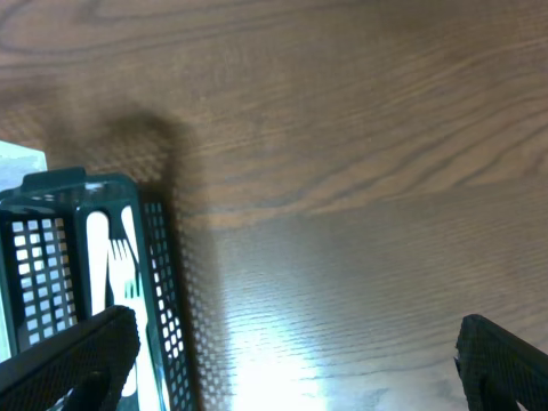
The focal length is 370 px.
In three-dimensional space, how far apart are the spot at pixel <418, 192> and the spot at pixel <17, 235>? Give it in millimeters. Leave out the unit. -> 362
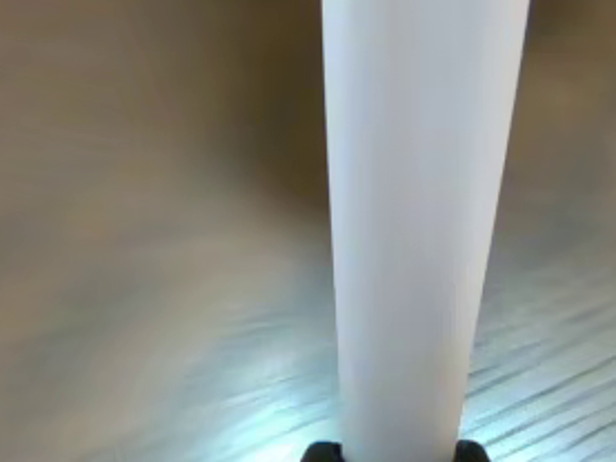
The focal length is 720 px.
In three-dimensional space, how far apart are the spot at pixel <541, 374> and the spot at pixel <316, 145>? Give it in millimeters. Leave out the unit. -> 56
